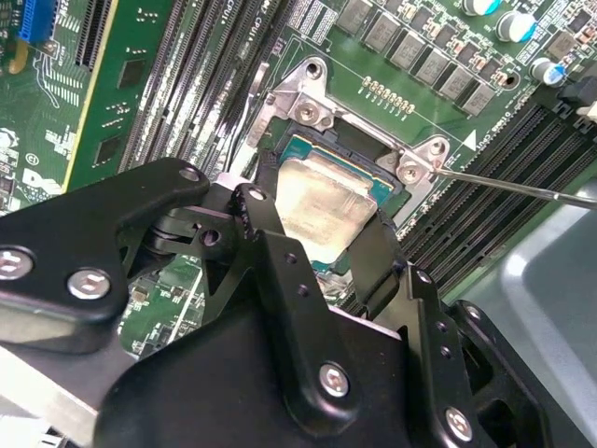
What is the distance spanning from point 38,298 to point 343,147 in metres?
0.111

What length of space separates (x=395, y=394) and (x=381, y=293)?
2.01 inches

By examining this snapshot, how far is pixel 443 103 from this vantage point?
133mm

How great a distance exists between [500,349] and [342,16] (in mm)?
111

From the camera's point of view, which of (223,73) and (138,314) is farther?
(138,314)

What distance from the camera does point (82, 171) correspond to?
12.3 cm

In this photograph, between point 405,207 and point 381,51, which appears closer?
point 381,51

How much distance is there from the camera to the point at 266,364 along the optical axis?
6.7cm

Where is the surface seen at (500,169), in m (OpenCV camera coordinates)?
(0.081, -0.021, 0.146)

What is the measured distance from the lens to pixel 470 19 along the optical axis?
0.118 meters

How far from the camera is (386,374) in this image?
0.256 feet

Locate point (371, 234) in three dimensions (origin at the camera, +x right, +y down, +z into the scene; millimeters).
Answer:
(29, 5, 145)

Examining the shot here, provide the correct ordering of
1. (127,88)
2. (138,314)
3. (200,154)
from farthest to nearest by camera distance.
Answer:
(138,314), (200,154), (127,88)

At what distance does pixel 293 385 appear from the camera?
0.060 metres

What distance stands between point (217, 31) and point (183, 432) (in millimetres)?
116

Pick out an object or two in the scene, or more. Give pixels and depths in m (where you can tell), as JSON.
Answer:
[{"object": "cpu", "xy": [322, 191], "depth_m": 0.142}, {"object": "thin wire locking lever", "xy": [518, 187]}]

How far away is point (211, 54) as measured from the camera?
125 mm

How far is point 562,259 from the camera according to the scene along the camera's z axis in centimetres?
15.0
